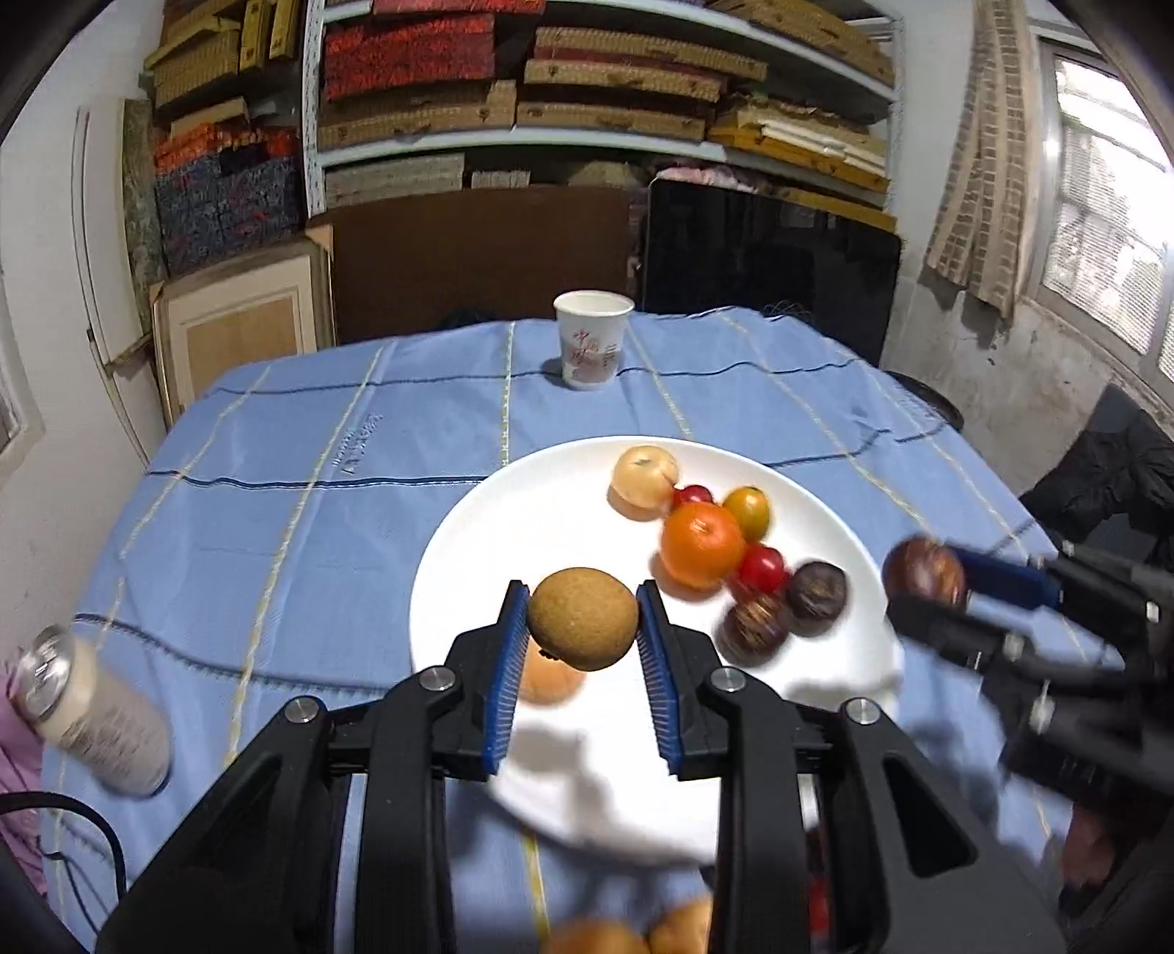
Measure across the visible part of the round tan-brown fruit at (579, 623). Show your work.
Physical size: about 2.5 cm
Endpoints: (562, 662), (603, 572)
Apparent size = sqrt((603 - 562)^2 + (662 - 572)^2) = 99 px
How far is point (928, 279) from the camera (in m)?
1.148
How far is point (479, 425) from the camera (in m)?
0.379
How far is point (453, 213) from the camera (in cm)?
100.4
